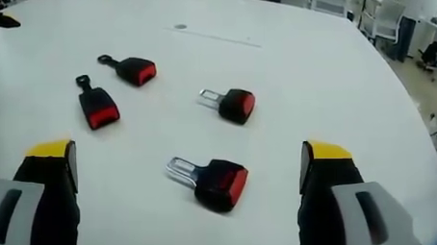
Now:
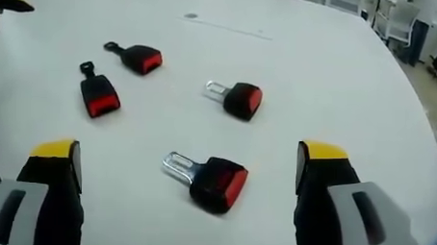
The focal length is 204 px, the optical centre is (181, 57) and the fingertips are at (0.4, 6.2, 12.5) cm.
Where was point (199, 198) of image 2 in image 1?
[203, 198]
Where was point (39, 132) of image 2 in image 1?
[36, 139]
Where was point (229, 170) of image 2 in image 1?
[231, 170]
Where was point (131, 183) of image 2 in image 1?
[136, 190]
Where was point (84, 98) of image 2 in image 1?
[83, 111]
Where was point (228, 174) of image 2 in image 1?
[230, 174]
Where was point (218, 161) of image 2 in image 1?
[220, 163]
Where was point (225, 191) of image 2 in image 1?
[229, 190]
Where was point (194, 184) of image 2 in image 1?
[198, 186]
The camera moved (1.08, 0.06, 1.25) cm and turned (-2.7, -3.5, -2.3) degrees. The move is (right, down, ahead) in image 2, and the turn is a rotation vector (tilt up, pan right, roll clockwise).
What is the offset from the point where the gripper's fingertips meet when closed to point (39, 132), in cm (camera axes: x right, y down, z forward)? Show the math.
Match in image 1: (36, 139)
Lens distortion: too large to triangulate
Depth ≈ 23.3 cm
Right of the camera ≈ -20.9 cm
Down from the camera ≈ 11.1 cm
Offset = (right, down, depth) − fingertips = (-20.9, 11.1, 23.3) − (0.4, 6.2, 12.5) = (-21.3, 4.9, 10.8) cm
Is that point where the fingertips would close? no
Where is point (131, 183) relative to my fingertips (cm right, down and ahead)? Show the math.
Match in image 1: (136, 190)
Lens distortion: large, but it has little effect on this depth
With the camera's turn undone = (136, 190) rotated by (2.7, 3.5, 2.3) degrees = (145, 174)
Shift in x = 145 − 131 = 14 px
Pixels from centre = 145 − 181 = -36 px
Depth = (focal length × move right − pixels from centre × move ahead) / shift = (204 × 1.08 − (-36) × 1.25) / 14 = (220.32 − (-45)) / 14 = 265.32 / 14 = 19.0 cm
Right of the camera ≈ -5.5 cm
Down from the camera ≈ 14.1 cm
Offset = (right, down, depth) − fingertips = (-5.5, 14.1, 19.0) − (0.4, 6.2, 12.5) = (-5.9, 7.9, 6.5) cm
Is that point where the fingertips would close? no
